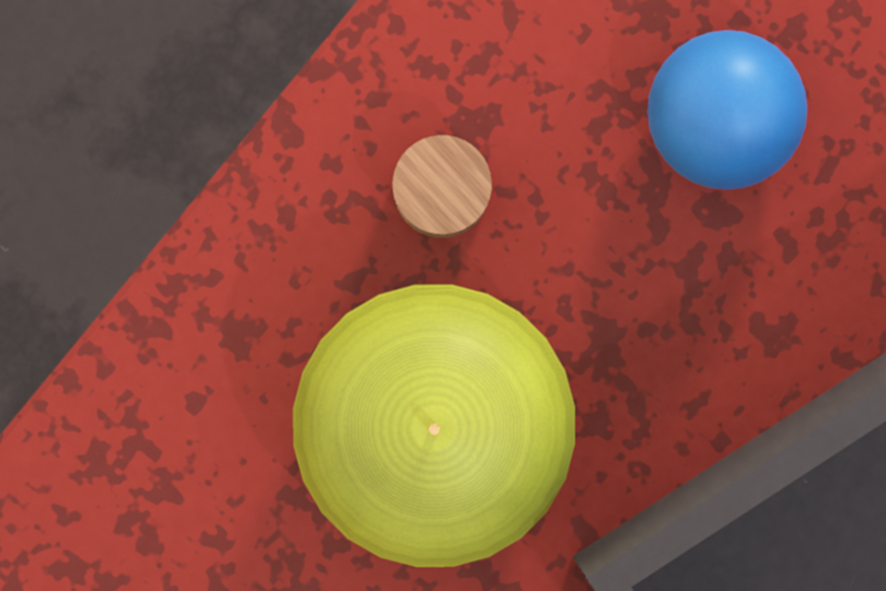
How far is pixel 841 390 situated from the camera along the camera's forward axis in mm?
770

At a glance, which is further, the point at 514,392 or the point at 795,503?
the point at 795,503

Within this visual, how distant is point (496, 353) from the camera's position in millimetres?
732

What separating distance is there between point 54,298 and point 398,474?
2.612 feet

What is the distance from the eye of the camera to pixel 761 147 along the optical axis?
75.6cm

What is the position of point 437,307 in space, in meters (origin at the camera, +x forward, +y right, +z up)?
(0.738, -0.002, -0.003)

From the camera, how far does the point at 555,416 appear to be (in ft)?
2.422

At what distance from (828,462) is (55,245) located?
2.544 ft

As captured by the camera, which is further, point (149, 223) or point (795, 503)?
point (149, 223)

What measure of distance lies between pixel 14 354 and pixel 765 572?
77.4 cm

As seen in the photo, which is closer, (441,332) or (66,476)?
(441,332)

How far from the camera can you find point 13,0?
1.500 meters

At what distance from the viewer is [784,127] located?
2.486 ft

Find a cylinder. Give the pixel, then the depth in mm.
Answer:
(441, 186), 768 mm

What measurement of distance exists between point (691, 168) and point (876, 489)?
0.106m

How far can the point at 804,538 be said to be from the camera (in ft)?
2.590

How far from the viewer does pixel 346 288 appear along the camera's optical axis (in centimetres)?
79.3

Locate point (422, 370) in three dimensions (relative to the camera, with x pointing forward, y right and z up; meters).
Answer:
(0.726, -0.005, -0.019)
